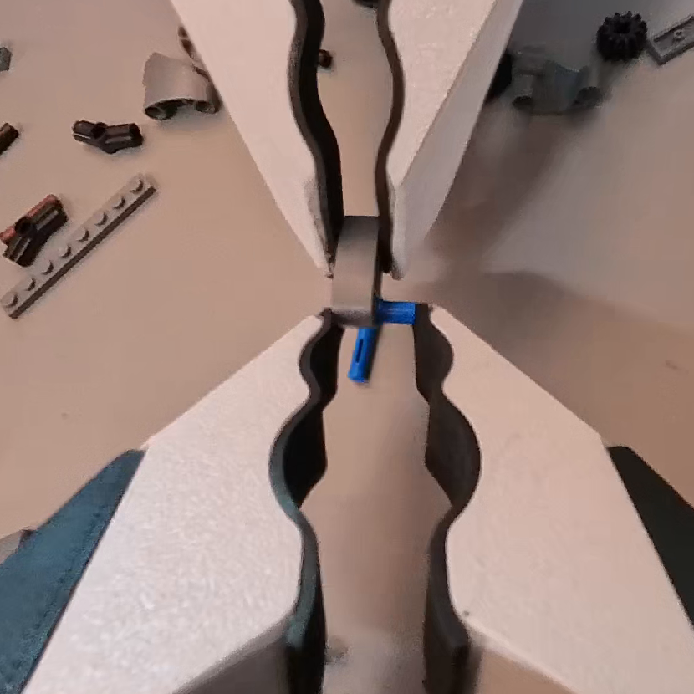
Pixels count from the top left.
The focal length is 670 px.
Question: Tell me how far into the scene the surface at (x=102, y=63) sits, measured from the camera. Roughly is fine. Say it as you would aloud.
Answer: twenty-six centimetres

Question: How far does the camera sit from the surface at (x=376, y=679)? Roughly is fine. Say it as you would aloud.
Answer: sixteen centimetres

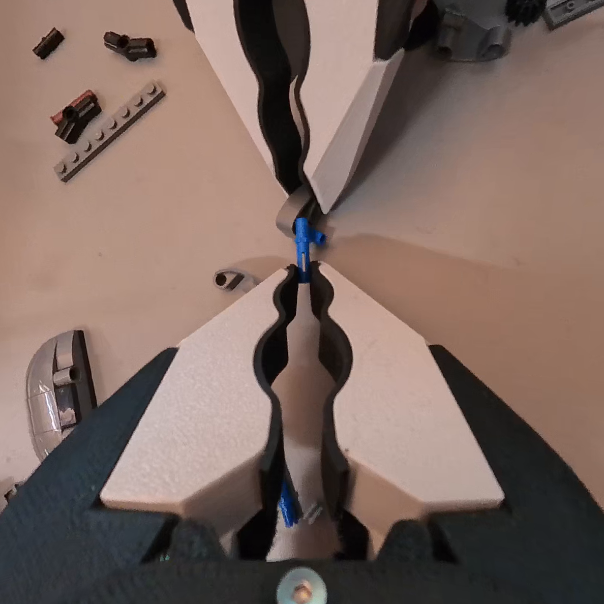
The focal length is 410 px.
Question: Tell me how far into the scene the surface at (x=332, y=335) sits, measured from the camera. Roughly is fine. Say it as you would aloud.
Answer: ten centimetres

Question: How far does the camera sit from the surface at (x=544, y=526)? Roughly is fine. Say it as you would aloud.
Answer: six centimetres

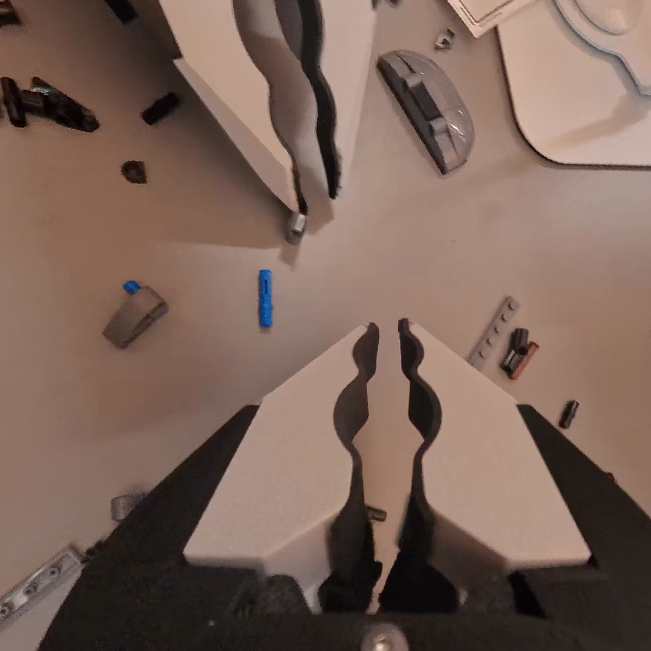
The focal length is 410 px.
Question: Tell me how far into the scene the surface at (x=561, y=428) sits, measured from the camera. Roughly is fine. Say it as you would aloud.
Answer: twenty centimetres

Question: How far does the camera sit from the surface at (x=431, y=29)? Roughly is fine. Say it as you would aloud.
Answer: twenty-three centimetres

